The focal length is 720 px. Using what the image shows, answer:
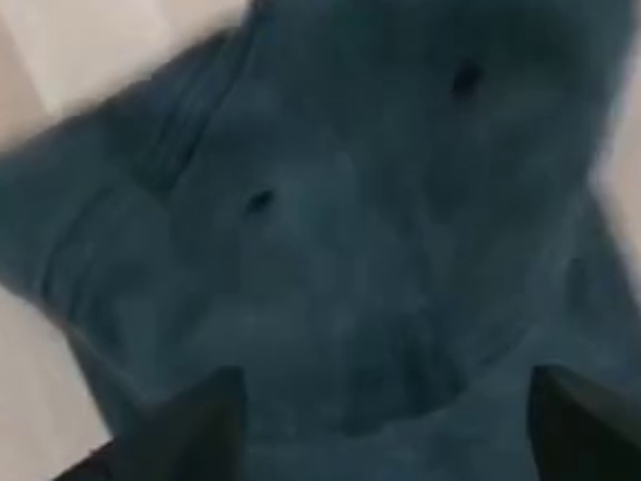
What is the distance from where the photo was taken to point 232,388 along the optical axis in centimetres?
9.8

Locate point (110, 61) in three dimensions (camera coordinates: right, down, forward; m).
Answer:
(-0.066, -0.056, 0.228)

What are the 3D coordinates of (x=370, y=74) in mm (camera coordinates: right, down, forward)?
(15, -50, 220)

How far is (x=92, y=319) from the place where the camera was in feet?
0.672

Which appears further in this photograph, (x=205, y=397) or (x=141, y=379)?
(x=141, y=379)

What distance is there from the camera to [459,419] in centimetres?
19.4

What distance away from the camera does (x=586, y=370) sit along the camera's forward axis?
0.203 metres

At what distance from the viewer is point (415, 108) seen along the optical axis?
0.712ft

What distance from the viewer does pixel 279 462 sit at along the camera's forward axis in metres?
0.191

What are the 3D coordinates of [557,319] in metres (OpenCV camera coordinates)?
(0.068, 0.023, 0.206)

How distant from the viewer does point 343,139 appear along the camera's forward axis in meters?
0.216

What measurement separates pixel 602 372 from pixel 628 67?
0.312ft

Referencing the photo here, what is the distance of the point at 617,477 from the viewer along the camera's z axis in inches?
3.09

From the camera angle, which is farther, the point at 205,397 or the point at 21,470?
the point at 21,470

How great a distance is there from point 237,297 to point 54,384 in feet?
0.197

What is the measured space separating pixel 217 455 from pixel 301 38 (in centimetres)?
16.3

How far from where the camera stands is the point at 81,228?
0.692 ft

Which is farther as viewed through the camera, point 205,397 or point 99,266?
point 99,266

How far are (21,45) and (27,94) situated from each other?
1.7 cm

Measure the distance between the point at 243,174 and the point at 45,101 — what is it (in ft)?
0.223

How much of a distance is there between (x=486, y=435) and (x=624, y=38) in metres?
0.126
